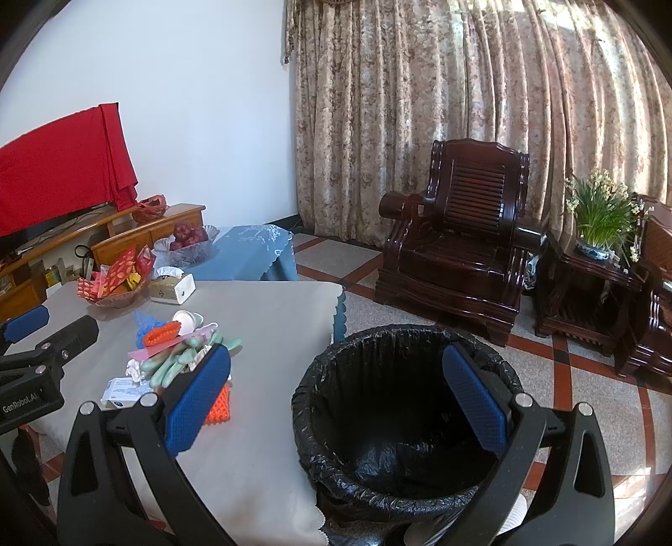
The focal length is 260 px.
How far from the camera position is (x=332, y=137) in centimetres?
212.6

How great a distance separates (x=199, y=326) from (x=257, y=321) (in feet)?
0.446

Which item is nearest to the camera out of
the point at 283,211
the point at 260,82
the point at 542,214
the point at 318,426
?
the point at 318,426

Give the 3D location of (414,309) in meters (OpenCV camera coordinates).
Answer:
(0.439, 0.196, 1.401)

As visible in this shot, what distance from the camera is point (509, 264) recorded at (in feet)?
3.234

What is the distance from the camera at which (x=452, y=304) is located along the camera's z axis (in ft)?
3.855

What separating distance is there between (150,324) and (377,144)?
6.630 ft

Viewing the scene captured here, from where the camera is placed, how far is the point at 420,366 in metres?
0.446

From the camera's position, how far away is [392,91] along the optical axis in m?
1.651

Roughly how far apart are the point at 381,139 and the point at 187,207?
1557 millimetres

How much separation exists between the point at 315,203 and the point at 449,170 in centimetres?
132.9

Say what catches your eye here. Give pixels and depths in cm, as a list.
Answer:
- black-lined round bin (403,403): 46.3 cm

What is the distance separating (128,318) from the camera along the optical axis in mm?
510

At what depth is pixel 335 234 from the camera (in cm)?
252.5

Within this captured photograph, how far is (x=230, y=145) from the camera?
6.316ft

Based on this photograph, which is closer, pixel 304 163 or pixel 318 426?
pixel 318 426

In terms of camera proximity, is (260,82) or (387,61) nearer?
(387,61)

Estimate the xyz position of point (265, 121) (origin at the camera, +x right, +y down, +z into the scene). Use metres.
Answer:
(-0.701, -1.499, 2.123)
